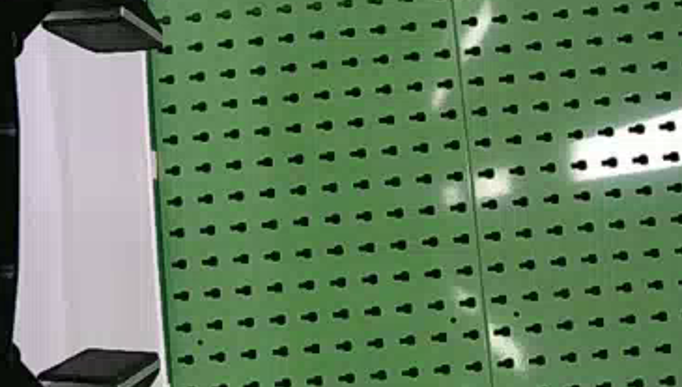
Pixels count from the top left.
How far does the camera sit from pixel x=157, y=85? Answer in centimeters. 65.0 centimeters
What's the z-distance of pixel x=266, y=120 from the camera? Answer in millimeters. 618 millimeters
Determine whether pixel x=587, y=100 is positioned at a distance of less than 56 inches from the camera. yes
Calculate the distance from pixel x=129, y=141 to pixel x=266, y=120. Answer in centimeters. 19.7 centimeters
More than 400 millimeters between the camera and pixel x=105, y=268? yes
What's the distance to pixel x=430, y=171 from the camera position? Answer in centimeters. 59.7 centimeters
